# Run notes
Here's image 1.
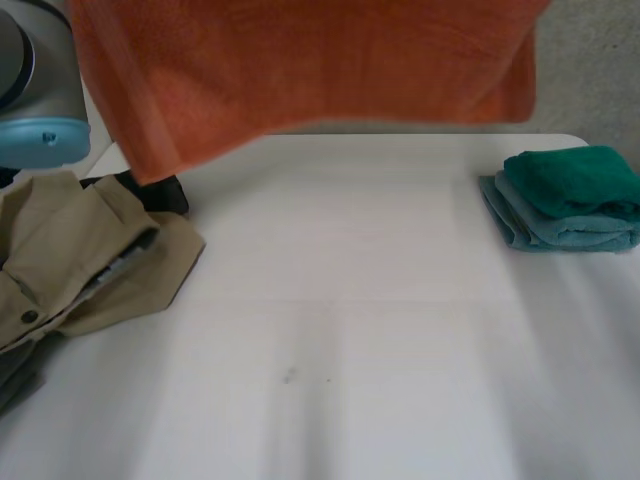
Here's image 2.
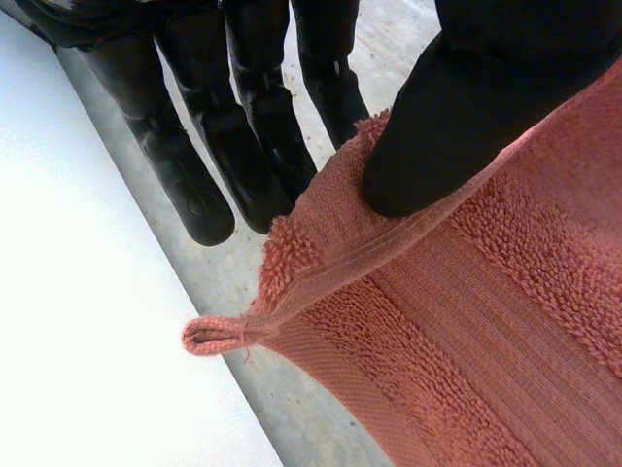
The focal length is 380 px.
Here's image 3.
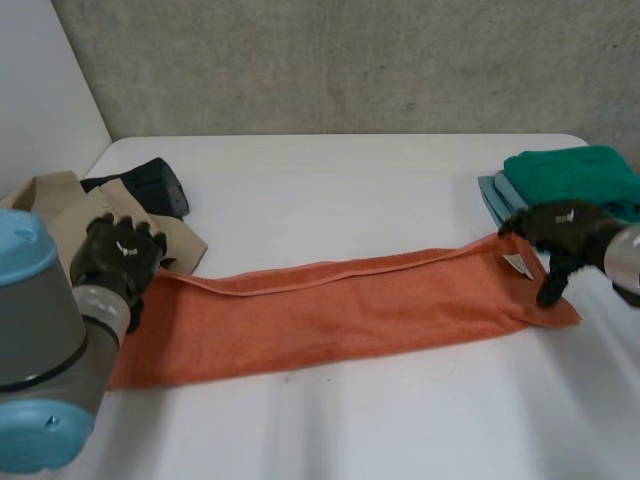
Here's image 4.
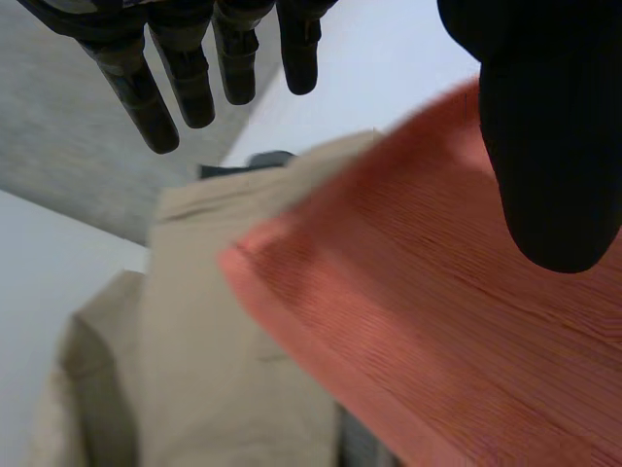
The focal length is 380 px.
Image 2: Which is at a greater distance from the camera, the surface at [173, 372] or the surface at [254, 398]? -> The surface at [254, 398] lies farther out.
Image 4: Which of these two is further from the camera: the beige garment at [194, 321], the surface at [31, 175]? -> It's the surface at [31, 175].
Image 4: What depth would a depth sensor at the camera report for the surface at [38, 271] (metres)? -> It's about 0.535 m away.
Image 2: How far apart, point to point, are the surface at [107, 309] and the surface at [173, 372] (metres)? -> It's about 0.119 m.
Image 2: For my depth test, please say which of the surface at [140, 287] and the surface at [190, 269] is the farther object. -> Probably the surface at [190, 269].
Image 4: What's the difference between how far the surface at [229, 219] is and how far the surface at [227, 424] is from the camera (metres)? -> 0.080 m farther.
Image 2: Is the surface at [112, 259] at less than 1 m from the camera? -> Yes
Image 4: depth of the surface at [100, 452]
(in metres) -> 0.267 m from the camera.
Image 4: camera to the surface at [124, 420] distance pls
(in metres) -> Close to 0.284 m.
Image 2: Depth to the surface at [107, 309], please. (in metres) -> It's roughly 0.492 m from the lens.
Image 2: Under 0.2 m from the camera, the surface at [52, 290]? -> No
